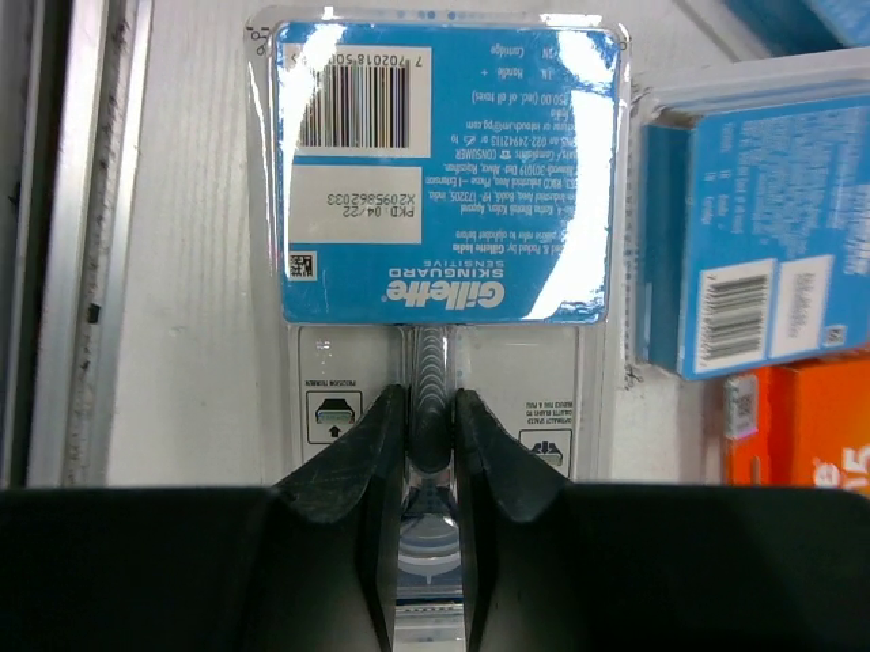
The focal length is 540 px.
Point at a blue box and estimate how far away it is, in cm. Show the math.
Location: (756, 189)
Edges: (755, 97), (755, 366)
Span in pixels = 366 - 97 = 269 px
Actual span ~ 8.0 cm
Distance from the camera = focal length * actual span / span in pixels = 540 * 8.0 / 269 = 16.1 cm
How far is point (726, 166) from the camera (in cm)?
14.3
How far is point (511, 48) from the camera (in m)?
0.121
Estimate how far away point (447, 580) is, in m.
0.145
